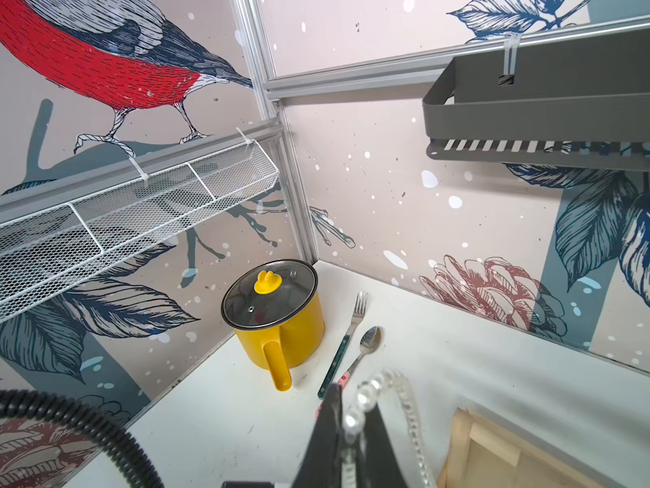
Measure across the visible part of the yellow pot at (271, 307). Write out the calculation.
Real span ≈ 18.8 cm
Opposite edges: (253, 269), (309, 356)
Span in pixels = √((309 − 253)² + (356 − 269)²) = 103 px
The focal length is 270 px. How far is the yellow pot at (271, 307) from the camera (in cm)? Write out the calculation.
Distance = focal length × real span / span in pixels = 270 × 18.8 / 103 = 49.3 cm
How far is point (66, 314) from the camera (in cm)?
42.1
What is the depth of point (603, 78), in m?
0.284
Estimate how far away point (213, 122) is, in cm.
53.7
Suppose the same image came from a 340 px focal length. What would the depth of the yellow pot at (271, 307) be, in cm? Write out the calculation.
Distance = focal length × real span / span in pixels = 340 × 18.8 / 103 = 62.1 cm
